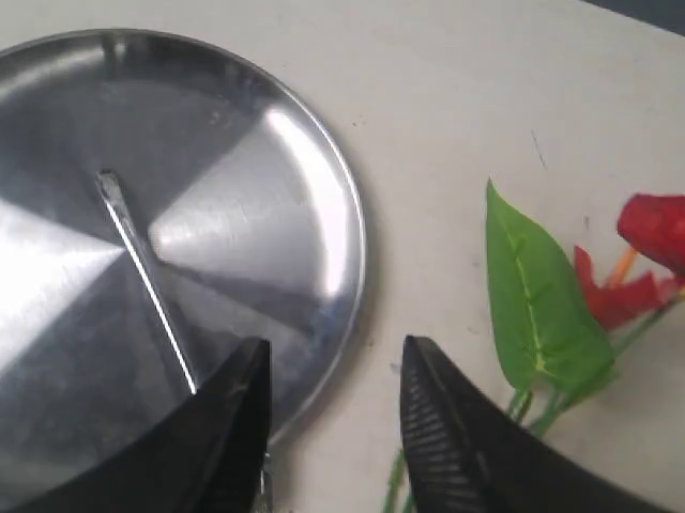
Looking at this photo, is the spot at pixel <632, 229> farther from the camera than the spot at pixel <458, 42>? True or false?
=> false
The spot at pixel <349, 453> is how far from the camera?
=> 27.2 cm
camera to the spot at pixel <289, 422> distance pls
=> 26.2 cm
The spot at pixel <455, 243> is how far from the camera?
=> 31.1 cm
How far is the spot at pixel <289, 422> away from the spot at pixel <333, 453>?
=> 3.0 cm
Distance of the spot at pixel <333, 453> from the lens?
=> 27.1 cm
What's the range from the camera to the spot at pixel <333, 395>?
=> 27.7 cm
